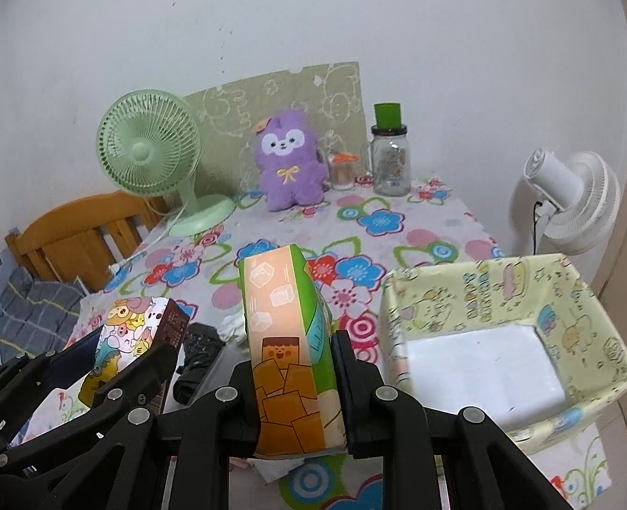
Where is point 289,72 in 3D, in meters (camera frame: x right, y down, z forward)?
(-0.049, -0.406, 0.545)

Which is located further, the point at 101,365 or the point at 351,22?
the point at 351,22

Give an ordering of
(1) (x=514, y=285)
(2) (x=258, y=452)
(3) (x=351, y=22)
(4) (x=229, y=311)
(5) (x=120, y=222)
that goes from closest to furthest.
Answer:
(2) (x=258, y=452), (1) (x=514, y=285), (4) (x=229, y=311), (3) (x=351, y=22), (5) (x=120, y=222)

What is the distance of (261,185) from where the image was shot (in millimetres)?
578

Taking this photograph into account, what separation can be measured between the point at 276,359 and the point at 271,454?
0.093 feet

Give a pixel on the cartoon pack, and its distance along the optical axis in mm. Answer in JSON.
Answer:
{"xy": [138, 320], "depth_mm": 130}

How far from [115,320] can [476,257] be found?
0.426 metres

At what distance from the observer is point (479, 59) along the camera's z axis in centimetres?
48.5

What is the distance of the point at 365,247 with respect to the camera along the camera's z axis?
0.433 m

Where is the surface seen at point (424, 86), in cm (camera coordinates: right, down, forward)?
(25.9, -39.2, 54.6)

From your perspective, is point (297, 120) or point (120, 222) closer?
point (297, 120)

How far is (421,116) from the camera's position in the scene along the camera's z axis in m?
0.592

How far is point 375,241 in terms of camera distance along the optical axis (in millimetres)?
439

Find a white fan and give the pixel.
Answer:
[573,199]

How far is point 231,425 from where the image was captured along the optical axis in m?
0.068

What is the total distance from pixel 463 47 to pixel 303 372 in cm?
75.1

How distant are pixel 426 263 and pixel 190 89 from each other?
62.6 centimetres

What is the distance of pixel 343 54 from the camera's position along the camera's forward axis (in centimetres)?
51.8

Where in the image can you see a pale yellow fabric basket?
[587,320]

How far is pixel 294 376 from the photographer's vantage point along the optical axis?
7.4 cm
